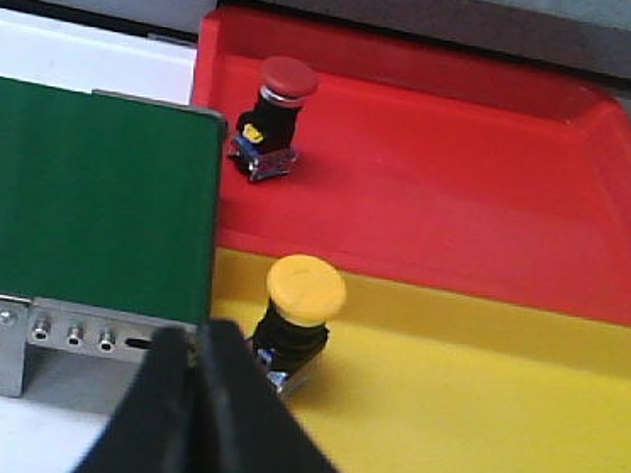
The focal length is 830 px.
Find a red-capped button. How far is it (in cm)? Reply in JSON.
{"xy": [290, 78], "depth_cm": 50.3}
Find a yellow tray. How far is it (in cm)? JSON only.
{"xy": [547, 448], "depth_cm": 42.8}
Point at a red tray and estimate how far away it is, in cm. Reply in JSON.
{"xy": [453, 172], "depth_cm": 58.7}
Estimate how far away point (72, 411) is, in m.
0.398
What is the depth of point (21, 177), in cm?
40.7
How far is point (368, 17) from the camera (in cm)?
60.9
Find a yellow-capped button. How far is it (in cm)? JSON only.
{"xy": [306, 287], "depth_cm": 38.3}
